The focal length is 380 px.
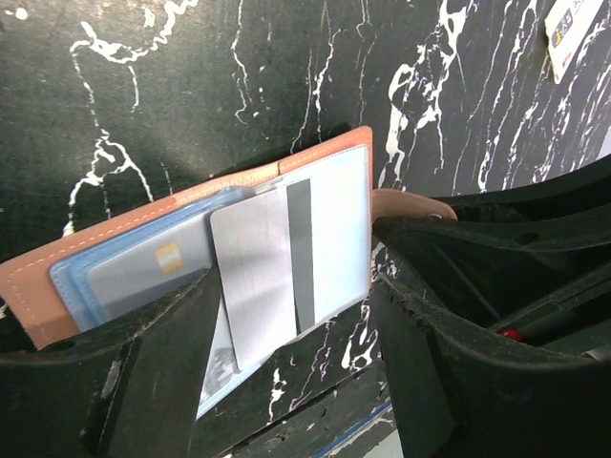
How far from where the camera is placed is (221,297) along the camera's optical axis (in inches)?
6.14

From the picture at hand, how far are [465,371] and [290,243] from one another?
0.111 meters

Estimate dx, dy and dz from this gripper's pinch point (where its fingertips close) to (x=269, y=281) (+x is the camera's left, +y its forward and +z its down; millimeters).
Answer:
(11, 21, 4)

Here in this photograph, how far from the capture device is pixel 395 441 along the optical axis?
412mm

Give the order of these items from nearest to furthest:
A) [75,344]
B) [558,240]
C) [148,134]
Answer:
[75,344] → [148,134] → [558,240]

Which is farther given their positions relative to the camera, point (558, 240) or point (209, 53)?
point (558, 240)

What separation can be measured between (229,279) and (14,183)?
0.079 m

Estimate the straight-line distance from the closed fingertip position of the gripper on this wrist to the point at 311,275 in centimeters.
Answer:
3.9

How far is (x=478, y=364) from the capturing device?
6.1cm

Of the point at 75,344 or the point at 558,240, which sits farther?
the point at 558,240

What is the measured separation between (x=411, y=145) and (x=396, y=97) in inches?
1.41

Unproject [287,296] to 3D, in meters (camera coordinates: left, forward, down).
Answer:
(0.005, 0.181, 0.031)

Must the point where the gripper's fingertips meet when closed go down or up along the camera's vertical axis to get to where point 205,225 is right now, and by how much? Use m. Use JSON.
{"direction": "up", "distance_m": 0.021}

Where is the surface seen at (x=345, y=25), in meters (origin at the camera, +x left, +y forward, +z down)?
(-0.020, 0.158, -0.088)

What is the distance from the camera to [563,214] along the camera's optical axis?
17.0 centimetres

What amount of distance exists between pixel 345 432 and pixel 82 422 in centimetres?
30.4

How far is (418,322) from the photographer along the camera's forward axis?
92 mm

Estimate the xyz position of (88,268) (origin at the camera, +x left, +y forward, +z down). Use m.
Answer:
(0.067, 0.118, 0.012)

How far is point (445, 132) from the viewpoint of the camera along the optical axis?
9.58 inches

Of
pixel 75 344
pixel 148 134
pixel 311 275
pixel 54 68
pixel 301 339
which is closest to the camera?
pixel 75 344

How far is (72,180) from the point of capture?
0.112m

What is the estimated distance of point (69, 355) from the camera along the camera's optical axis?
6.6 cm

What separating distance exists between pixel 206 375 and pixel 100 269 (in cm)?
7.1

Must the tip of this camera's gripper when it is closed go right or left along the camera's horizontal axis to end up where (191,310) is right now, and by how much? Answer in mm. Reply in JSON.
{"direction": "left", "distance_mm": 30}

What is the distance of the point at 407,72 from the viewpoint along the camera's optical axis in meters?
0.196

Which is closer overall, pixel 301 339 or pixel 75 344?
pixel 75 344

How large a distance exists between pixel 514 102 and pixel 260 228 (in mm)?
256
